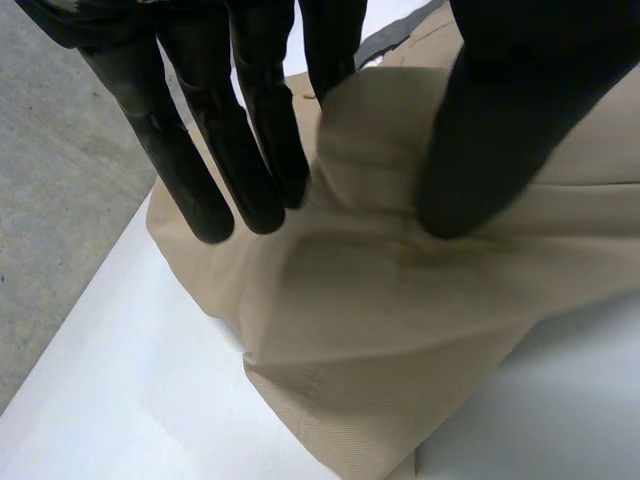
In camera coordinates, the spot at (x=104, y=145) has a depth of 0.641 meters.
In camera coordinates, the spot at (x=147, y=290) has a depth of 0.439 meters.
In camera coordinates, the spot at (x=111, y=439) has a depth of 0.315 meters.
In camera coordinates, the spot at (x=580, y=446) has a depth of 0.131 meters.
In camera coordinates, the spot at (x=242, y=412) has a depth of 0.235 meters.
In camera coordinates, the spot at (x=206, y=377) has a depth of 0.278 meters.
